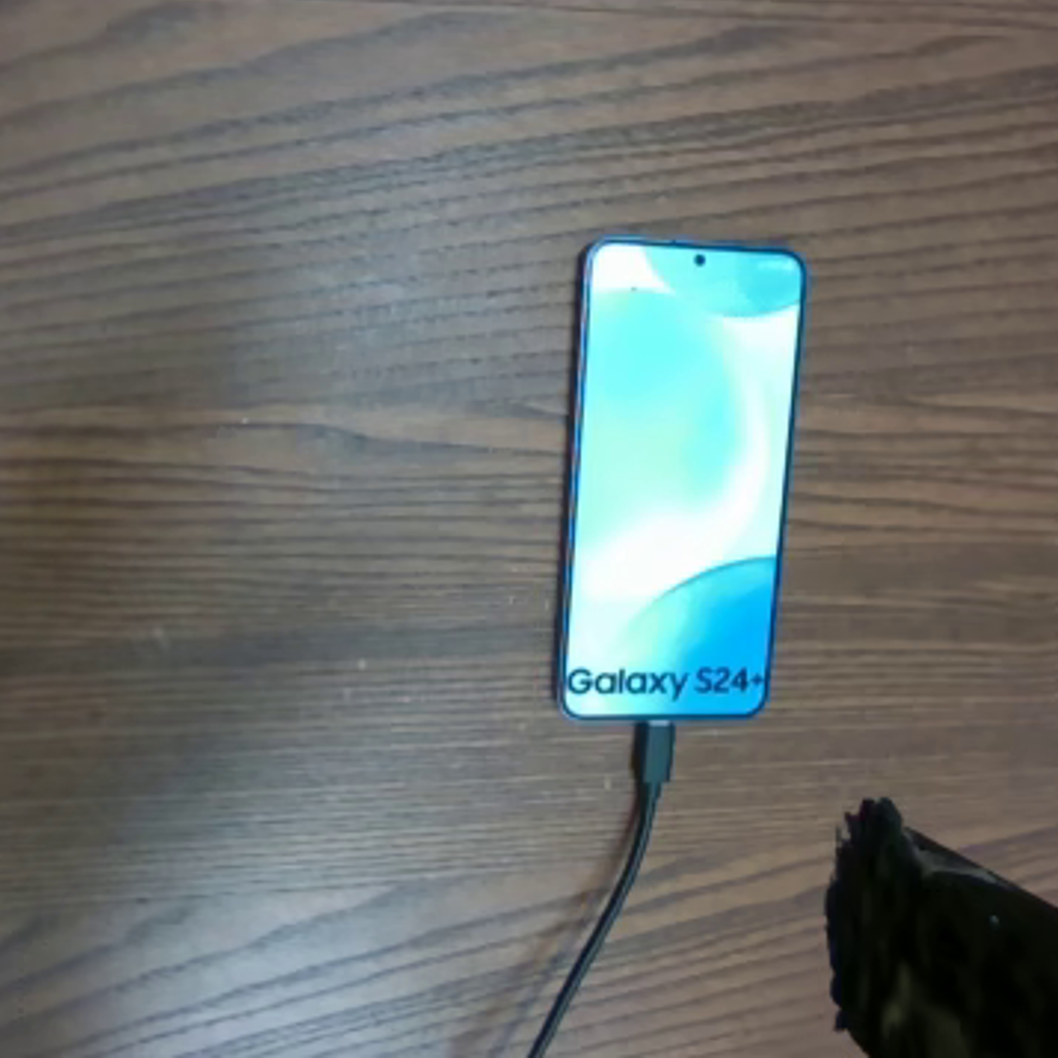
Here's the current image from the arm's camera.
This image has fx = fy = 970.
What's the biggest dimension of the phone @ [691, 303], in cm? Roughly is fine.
Roughly 16 cm.
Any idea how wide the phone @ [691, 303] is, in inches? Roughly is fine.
I'd say 3 in.
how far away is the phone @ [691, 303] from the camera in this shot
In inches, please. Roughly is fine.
That's 12 in.
